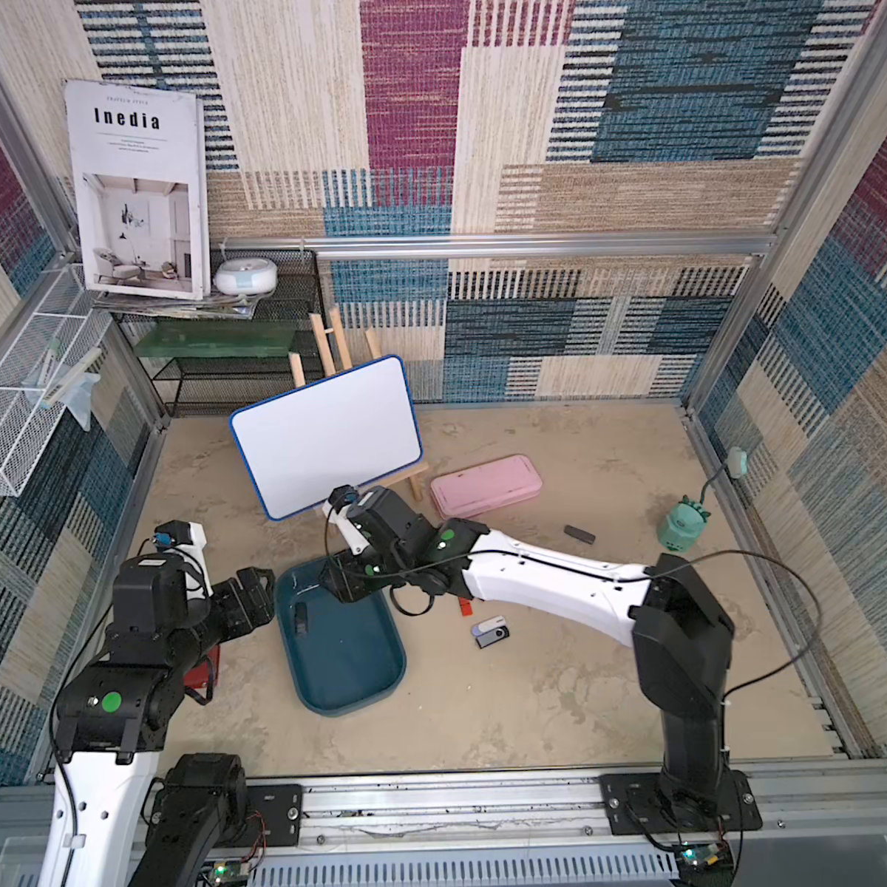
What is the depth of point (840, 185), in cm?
84.5
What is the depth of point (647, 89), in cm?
79.3
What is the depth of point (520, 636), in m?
0.90
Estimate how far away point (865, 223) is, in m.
0.80
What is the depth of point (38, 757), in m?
0.85
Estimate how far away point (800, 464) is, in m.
0.95
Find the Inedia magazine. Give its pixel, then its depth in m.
(142, 152), 0.772 m
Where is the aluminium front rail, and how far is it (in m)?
(514, 830), 0.743 m
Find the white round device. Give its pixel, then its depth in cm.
(241, 275), 88.8 cm
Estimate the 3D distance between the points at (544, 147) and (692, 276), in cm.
39.6
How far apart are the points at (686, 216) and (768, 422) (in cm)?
40.0
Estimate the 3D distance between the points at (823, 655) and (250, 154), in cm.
120.4
